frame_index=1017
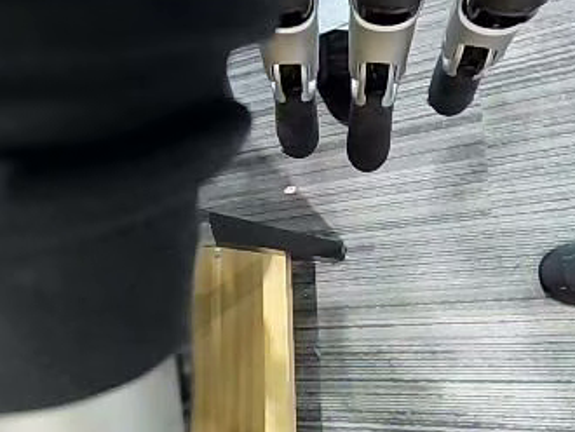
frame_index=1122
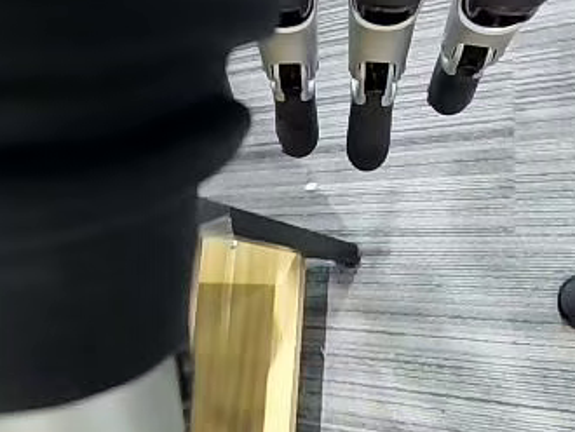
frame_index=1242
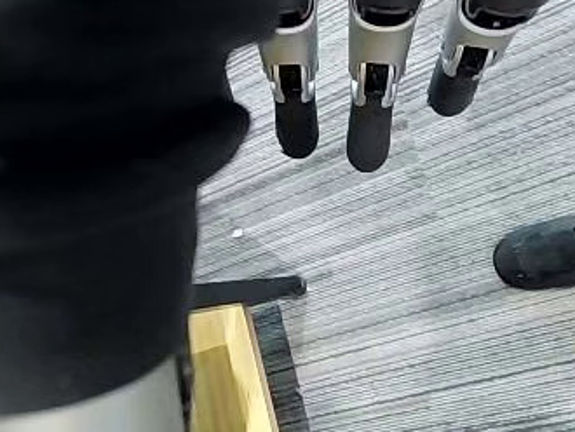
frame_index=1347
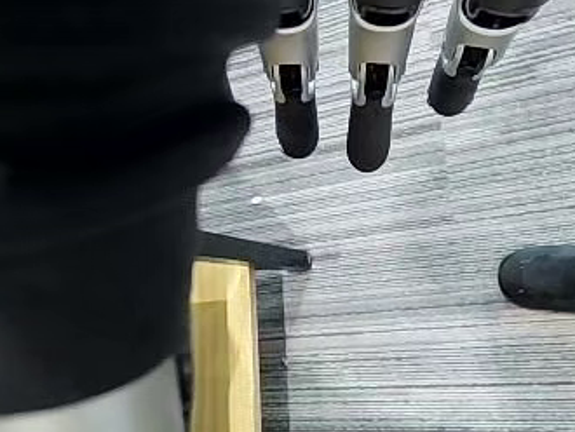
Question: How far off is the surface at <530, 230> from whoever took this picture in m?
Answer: About 0.527 meters.

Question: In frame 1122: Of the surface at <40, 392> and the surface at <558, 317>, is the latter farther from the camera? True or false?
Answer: True.

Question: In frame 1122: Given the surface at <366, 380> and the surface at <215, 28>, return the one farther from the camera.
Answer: The surface at <366, 380>.

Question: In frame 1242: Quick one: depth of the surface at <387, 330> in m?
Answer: About 0.593 meters.

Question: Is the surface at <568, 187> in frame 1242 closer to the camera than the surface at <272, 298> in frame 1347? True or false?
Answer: True.

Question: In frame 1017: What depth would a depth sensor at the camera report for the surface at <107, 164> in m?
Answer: About 0.067 meters.

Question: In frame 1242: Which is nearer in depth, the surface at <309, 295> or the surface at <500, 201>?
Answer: The surface at <500, 201>.

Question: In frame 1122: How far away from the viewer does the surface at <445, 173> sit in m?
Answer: About 0.592 meters.

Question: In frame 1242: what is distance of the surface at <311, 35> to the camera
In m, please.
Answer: About 0.120 meters.

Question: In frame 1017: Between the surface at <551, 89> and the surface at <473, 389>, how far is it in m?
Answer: About 0.332 meters.

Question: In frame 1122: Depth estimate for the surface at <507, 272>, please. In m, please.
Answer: About 0.544 meters.

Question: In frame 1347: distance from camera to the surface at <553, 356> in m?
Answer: About 0.507 meters.

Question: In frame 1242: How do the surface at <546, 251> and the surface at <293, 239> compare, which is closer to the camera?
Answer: The surface at <546, 251>.

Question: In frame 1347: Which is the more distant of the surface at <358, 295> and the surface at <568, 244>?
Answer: The surface at <358, 295>.

